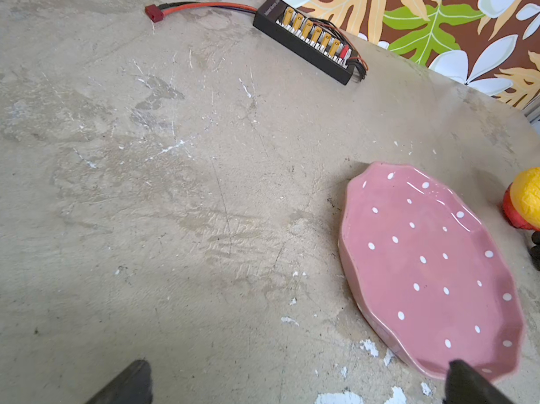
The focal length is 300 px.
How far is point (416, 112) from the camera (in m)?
0.452
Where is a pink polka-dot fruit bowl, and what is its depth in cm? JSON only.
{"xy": [429, 276], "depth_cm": 26.6}
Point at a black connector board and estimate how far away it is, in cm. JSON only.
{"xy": [307, 37], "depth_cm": 39.1}
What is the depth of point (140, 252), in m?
0.183
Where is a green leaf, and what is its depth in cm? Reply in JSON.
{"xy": [429, 39], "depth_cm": 56.8}
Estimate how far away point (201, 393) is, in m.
0.161
